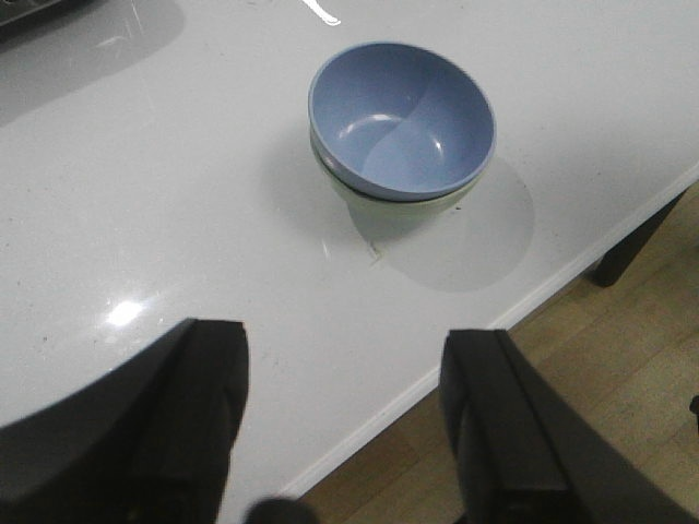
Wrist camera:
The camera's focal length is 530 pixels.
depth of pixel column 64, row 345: 0.366 metres
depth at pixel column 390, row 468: 1.058 metres
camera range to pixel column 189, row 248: 0.403 metres
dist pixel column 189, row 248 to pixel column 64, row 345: 0.104 metres
